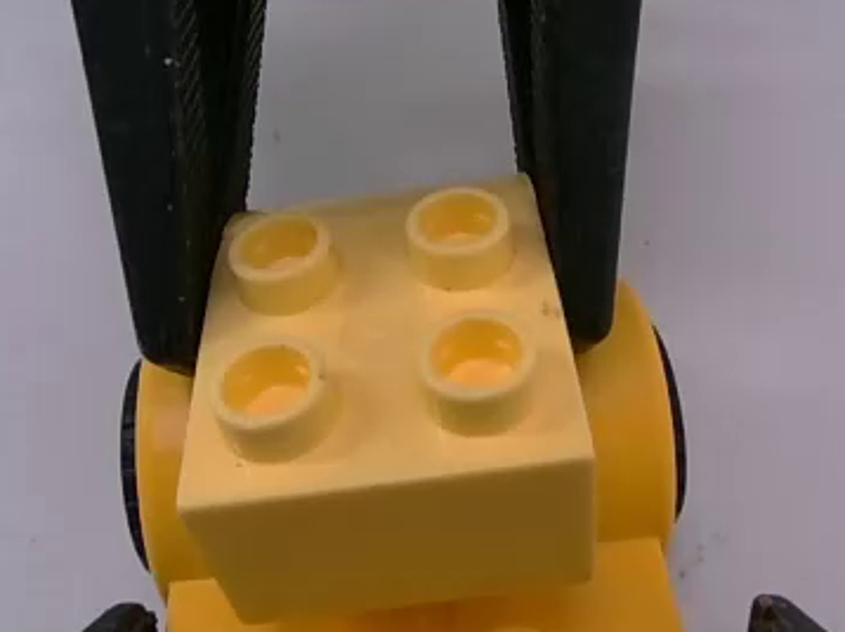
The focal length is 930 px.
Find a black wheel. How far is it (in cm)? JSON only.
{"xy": [678, 437], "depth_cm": 10.5}
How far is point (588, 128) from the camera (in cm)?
8.4
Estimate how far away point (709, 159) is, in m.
0.164
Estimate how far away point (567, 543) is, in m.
0.080
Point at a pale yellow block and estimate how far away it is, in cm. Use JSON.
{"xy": [392, 548], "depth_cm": 7.9}
